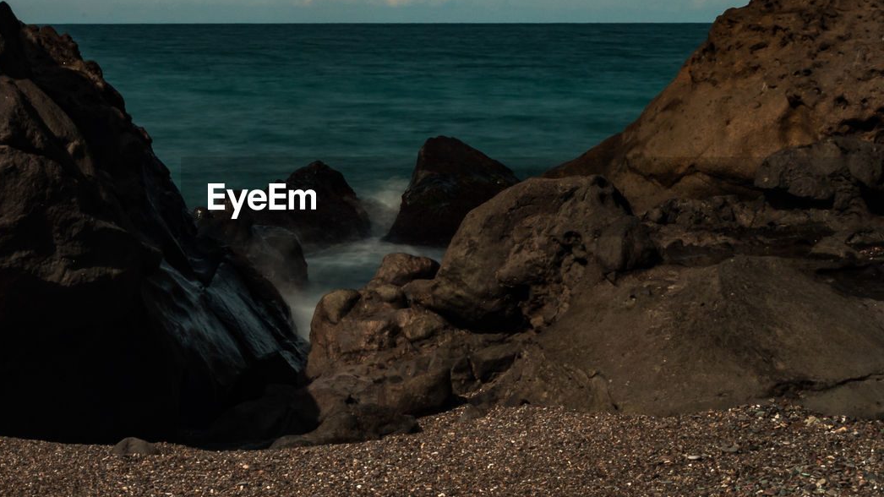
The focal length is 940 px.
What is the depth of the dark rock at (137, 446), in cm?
526.2
